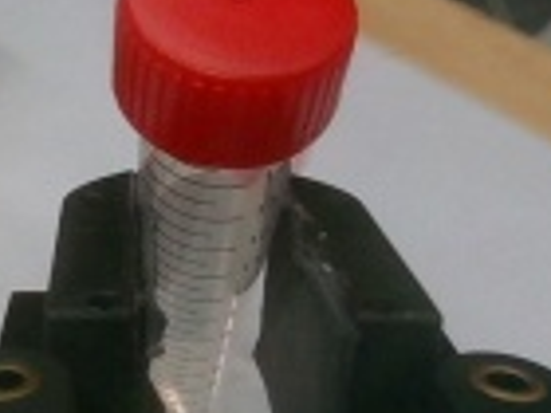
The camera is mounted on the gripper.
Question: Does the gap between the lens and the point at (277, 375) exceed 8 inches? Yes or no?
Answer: No.

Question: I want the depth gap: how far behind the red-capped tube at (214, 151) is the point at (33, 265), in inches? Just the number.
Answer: 9.5

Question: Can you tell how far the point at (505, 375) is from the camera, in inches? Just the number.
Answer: 3.0

